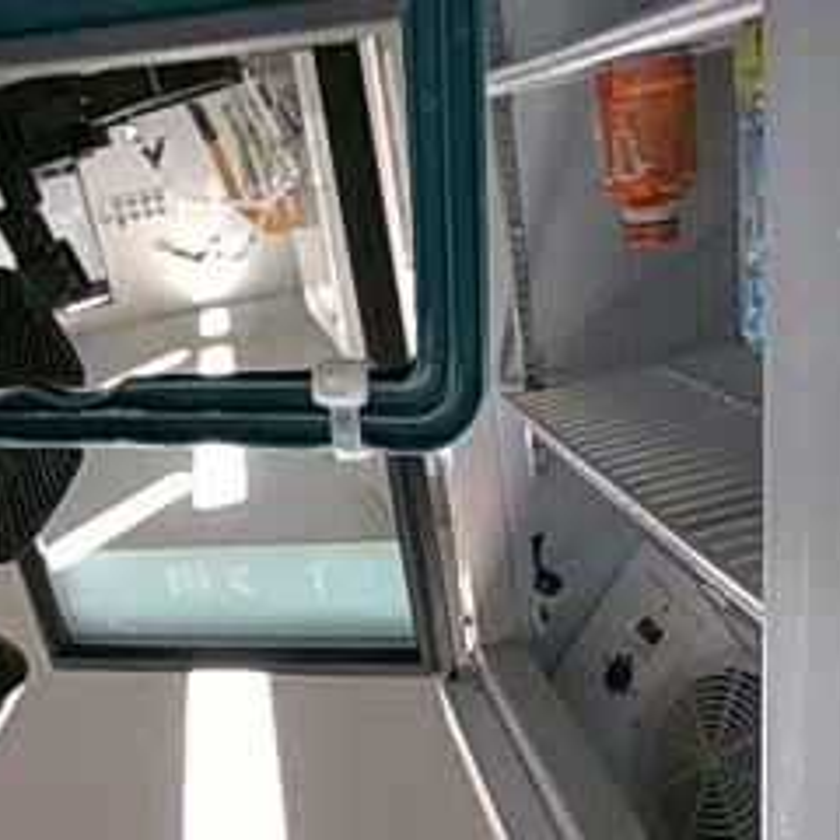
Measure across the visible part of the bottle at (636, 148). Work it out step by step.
True span: about 6.2 cm
Endpoints: (600, 148), (694, 148)
Span in pixels = 694 - 600 = 94 px
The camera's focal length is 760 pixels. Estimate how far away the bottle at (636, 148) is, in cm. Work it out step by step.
Depth = focal length * true span / span in pixels = 760 * 6.2 / 94 = 50.1 cm
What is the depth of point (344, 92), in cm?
65.9
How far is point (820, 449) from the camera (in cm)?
23.2
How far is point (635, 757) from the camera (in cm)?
70.2
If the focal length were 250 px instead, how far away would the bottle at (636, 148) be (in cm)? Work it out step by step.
Depth = focal length * true span / span in pixels = 250 * 6.2 / 94 = 16.5 cm
